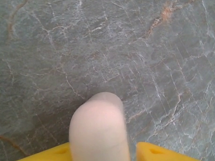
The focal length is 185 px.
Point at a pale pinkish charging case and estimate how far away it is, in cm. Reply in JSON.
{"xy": [99, 142], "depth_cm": 6.0}
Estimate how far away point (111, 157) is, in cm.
6.0
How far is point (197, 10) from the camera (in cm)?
18.4
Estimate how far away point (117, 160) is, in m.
0.062
